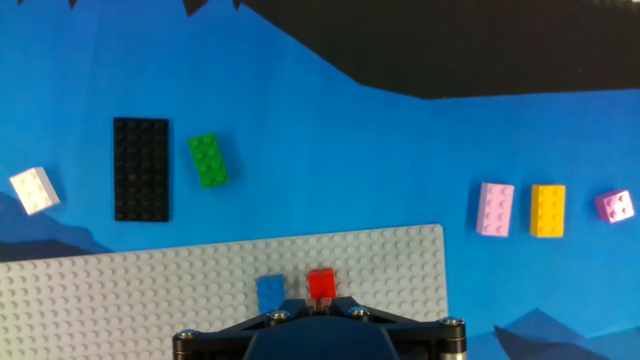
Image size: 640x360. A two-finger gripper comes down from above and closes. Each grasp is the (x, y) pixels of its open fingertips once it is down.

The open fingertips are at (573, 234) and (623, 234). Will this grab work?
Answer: No

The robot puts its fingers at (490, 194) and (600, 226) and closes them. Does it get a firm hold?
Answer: No

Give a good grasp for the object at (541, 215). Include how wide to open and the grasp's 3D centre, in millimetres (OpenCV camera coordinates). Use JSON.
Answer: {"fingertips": [[532, 267], [559, 152]], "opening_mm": 75, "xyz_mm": [141, 15, 288]}

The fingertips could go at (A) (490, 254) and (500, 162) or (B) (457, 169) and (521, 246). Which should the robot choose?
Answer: A

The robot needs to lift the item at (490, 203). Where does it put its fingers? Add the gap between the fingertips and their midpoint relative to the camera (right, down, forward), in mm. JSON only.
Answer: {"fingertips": [[472, 240], [513, 176]], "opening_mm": 48, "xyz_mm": [107, 14, 287]}

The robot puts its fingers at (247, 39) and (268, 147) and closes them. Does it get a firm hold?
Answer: No

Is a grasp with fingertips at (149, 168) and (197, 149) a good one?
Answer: No

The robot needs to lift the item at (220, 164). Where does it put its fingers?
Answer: [[179, 169], [240, 150]]

